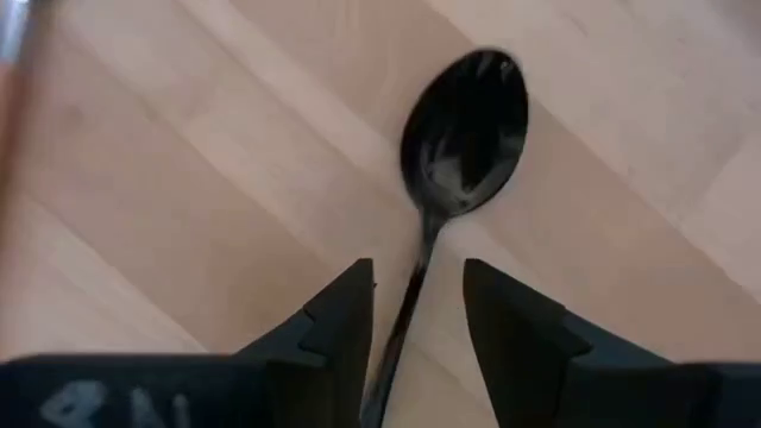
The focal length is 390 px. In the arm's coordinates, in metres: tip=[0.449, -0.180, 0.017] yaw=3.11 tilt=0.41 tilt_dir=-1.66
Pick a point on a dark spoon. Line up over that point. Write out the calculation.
Dark spoon: at (463, 125)
Where the gripper would land: (409, 275)
Offset right in the image ≈ 0.016 m
Offset up in the image ≈ 0.047 m
Image right, in the arm's axes = (cos(yaw), sin(yaw)) = (cos(3.11), sin(3.11)) = (-1.000, 0.032)
Image up, in the arm's axes = (-sin(yaw), cos(yaw)) = (-0.032, -1.000)
Move = offset right × image right + offset up × image up = 0.016 × (-1.000, 0.032) + 0.047 × (-0.032, -1.000) = (-0.018, -0.046) m
Target = tip + move = (0.449, -0.180) + (-0.018, -0.046) = (0.431, -0.226) m
Distance to move = √((-0.018)² + (-0.046)²) = 0.049 m
Already lined up (within 0.02 m)? 0.049 ≥ 0.02, so no
